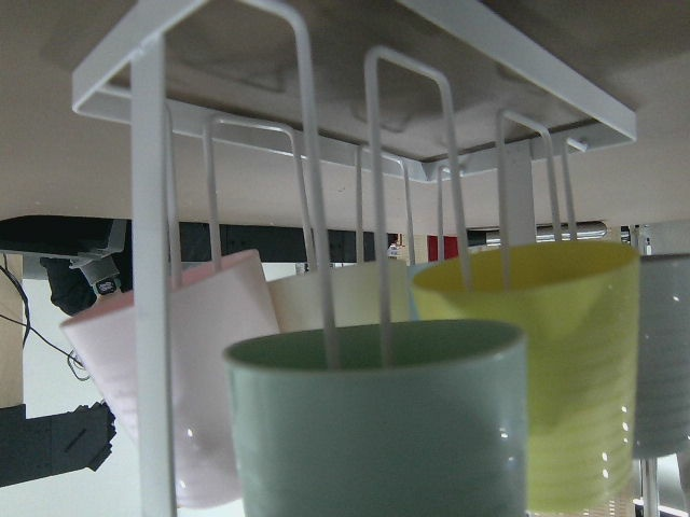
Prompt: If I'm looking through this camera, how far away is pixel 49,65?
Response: 17.9 centimeters

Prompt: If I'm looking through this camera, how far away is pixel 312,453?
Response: 10.3 centimeters

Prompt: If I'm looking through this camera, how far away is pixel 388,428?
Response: 9.8 centimeters

